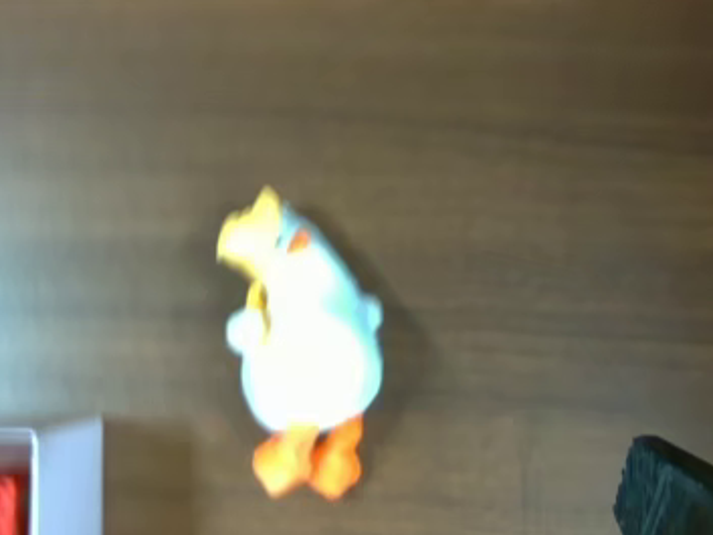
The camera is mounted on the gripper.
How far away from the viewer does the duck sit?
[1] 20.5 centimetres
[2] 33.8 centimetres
[2] 33.8 centimetres

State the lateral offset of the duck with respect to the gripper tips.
0.6 centimetres to the left.

